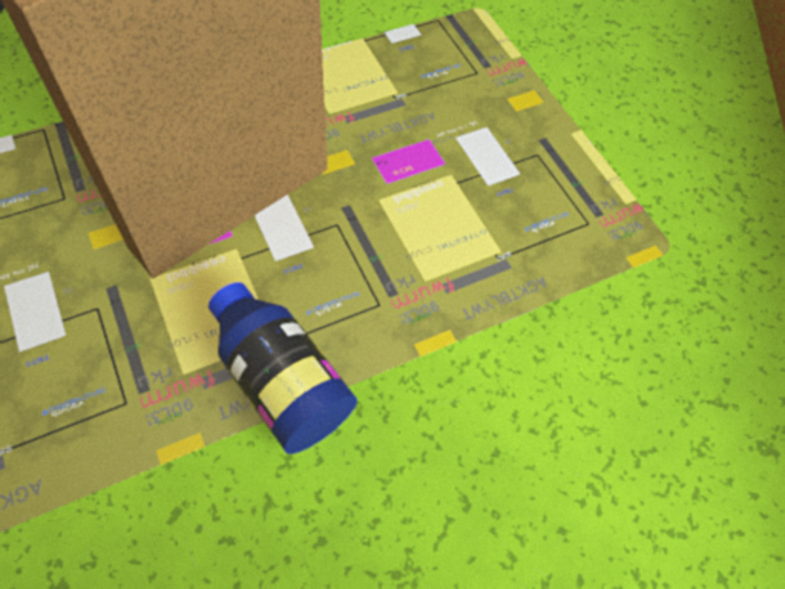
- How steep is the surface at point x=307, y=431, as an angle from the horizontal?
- 90 degrees.
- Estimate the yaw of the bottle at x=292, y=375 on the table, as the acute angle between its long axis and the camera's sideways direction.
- 52 degrees.
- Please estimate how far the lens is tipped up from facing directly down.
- 30 degrees.
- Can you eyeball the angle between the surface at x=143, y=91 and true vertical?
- 0 degrees.
